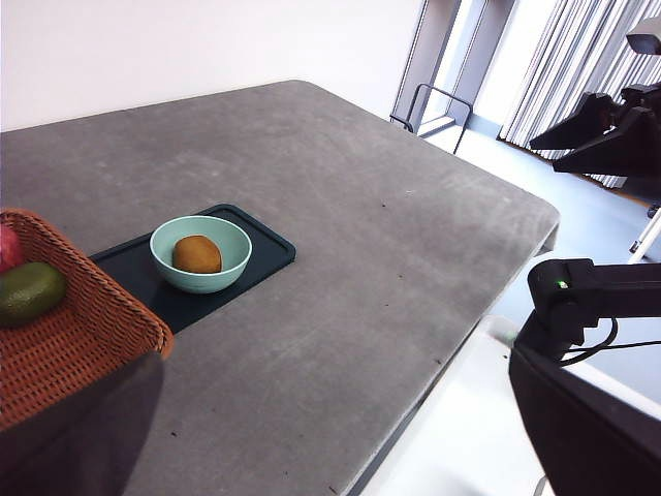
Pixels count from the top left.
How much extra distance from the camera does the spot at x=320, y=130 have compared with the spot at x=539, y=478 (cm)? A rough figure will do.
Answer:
around 58 cm
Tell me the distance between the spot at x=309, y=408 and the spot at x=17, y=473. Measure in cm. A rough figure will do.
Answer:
around 45 cm
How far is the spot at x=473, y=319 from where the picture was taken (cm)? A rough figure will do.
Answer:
around 67 cm
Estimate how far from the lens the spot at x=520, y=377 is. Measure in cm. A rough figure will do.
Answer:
around 12 cm
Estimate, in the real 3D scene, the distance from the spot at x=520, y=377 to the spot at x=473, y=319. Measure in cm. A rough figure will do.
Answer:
around 58 cm
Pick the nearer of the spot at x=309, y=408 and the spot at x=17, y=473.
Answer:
the spot at x=17, y=473
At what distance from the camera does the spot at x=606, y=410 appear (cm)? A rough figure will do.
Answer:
around 9 cm
